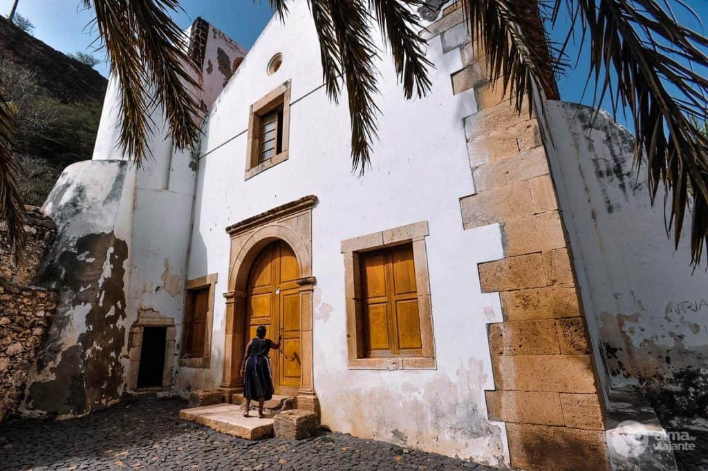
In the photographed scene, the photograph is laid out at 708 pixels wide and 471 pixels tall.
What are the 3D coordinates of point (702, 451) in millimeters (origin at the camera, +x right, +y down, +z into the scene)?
(2956, 1834, 3068)

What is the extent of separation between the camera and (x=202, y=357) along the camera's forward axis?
619cm

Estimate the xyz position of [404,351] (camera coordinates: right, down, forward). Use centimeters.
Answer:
(57, 129, 404)

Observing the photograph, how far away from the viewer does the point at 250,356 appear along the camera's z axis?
458 cm

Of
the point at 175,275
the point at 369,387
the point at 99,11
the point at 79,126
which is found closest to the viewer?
the point at 99,11

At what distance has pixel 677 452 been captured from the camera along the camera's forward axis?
3.05 metres

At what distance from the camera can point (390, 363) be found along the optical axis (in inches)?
153

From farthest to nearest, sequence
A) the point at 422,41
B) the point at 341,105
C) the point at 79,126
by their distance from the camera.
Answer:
the point at 79,126
the point at 341,105
the point at 422,41

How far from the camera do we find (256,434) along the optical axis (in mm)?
3932

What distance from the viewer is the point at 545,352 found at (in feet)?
9.98

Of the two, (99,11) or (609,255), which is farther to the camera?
(609,255)

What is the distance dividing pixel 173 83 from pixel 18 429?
4872 mm

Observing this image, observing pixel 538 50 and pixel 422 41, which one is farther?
pixel 422 41

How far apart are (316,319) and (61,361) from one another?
388 cm

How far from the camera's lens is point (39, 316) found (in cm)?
528

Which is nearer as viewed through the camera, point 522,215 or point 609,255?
point 522,215

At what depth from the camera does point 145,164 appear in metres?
7.30

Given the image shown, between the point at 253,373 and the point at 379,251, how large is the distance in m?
2.18

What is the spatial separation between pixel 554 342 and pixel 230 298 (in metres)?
4.67

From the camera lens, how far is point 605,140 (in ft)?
15.3

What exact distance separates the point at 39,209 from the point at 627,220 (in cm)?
890

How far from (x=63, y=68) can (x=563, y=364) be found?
917 inches

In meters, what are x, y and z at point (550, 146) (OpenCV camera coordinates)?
(2.42, -1.10, 4.44)
